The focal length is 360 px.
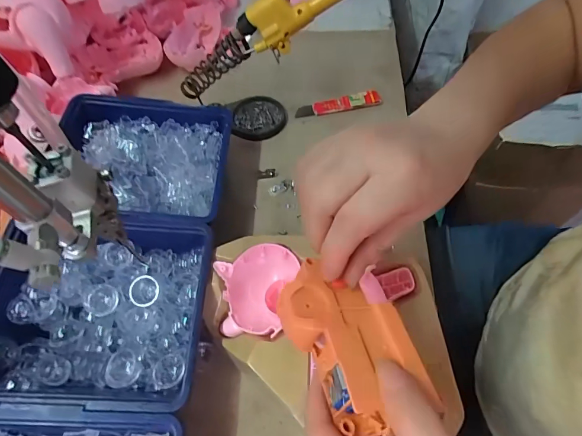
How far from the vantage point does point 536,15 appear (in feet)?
0.99

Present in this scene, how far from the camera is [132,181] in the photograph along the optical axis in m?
0.36

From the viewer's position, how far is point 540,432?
0.27 m

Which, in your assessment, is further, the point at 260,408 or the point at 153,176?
the point at 153,176

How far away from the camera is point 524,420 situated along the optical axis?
28.5cm

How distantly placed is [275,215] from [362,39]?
0.29 metres

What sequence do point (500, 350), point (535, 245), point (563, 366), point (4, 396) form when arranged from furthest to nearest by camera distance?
point (535, 245)
point (500, 350)
point (563, 366)
point (4, 396)

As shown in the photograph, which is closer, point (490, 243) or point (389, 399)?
point (389, 399)

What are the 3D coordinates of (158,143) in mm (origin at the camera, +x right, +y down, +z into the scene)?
(-135, -76, 369)

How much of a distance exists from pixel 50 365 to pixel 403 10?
76.0 centimetres

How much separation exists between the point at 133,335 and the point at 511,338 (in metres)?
0.32

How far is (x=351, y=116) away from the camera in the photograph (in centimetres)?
44.4

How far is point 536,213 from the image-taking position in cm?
77.4

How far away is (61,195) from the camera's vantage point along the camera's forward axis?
0.16 metres

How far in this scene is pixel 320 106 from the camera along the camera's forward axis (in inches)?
17.56

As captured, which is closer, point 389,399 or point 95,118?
point 389,399

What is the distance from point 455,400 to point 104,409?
23.8 cm

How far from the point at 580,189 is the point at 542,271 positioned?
0.54 m

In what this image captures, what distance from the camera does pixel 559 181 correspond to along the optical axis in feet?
2.36

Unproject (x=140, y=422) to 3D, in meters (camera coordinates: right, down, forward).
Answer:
(-0.099, 0.134, 0.236)

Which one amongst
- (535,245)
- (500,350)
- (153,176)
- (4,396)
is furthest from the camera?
(535,245)

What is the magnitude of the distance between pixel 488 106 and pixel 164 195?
0.28 metres

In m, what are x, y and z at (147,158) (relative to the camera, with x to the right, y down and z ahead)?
(-0.144, -0.060, 0.363)
